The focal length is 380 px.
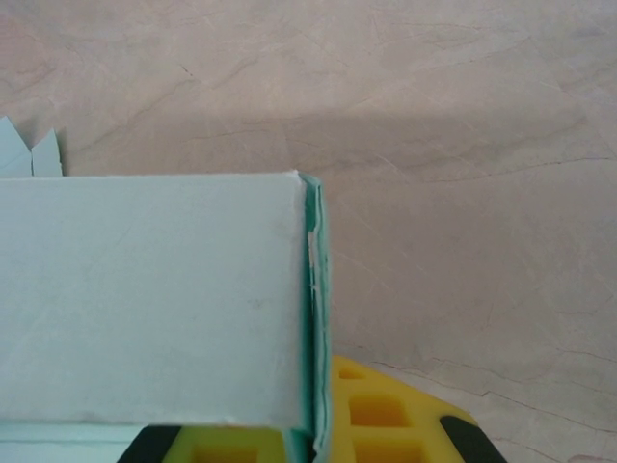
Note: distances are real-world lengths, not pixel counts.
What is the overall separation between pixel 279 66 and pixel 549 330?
234 millimetres

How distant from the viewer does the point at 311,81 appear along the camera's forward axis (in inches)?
10.15

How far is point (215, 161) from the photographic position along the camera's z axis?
0.266m

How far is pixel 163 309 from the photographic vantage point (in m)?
0.065

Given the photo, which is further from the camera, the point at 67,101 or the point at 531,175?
the point at 67,101

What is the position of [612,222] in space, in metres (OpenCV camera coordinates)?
(0.136, -0.005, 0.165)

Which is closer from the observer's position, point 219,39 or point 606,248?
point 606,248

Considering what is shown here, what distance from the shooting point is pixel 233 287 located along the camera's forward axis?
66 mm

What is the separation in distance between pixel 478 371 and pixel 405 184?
0.326ft

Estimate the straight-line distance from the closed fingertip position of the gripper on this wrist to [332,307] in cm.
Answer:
10.8

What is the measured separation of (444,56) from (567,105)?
73 millimetres

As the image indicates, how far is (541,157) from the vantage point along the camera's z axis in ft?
0.608

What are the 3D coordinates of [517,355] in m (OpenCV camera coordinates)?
(0.092, 0.053, 0.162)

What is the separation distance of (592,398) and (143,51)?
0.403 metres

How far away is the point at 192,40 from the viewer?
1.065 ft

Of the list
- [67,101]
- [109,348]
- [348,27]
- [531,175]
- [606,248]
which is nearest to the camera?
[109,348]

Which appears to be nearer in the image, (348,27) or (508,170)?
(508,170)

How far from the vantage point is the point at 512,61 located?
20.8 centimetres

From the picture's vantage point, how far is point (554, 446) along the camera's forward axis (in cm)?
14.7

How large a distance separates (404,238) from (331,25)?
17.0 cm

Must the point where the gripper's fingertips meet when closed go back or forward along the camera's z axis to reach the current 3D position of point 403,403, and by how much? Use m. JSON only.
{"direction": "back", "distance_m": 0.026}

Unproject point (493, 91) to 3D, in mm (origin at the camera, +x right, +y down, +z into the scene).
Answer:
(104, -78, 206)

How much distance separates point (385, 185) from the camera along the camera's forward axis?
0.211m

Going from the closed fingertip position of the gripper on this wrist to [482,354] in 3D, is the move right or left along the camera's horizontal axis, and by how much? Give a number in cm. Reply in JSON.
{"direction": "right", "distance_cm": 7.8}

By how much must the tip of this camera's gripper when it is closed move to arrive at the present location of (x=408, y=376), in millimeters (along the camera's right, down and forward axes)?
(47, 32, 82)

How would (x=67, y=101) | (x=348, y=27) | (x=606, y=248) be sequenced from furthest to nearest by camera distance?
(x=67, y=101), (x=348, y=27), (x=606, y=248)
